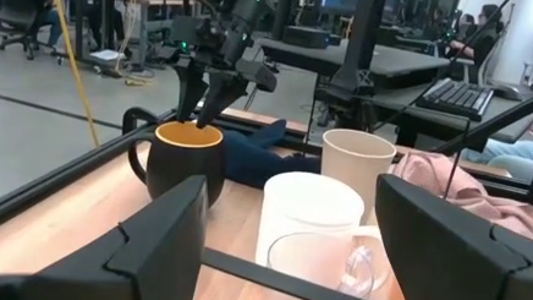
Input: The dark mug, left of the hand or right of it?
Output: Left
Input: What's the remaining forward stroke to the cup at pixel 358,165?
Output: 281 mm
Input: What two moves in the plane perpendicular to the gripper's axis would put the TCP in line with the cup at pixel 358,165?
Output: 95 mm to the right and 126 mm down
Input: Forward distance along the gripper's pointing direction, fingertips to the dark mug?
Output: 348 mm
